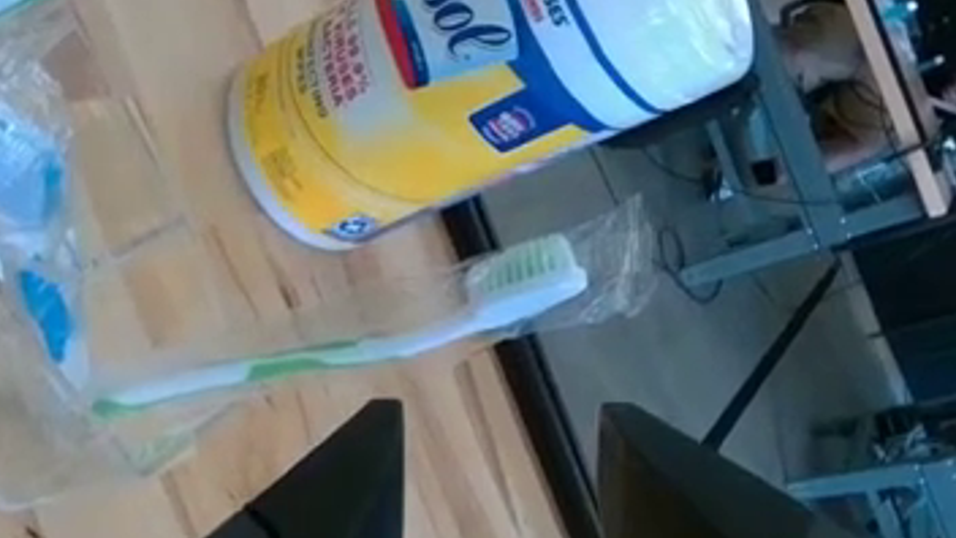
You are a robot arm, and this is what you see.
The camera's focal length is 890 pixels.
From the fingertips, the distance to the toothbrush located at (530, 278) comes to 0.10 metres.
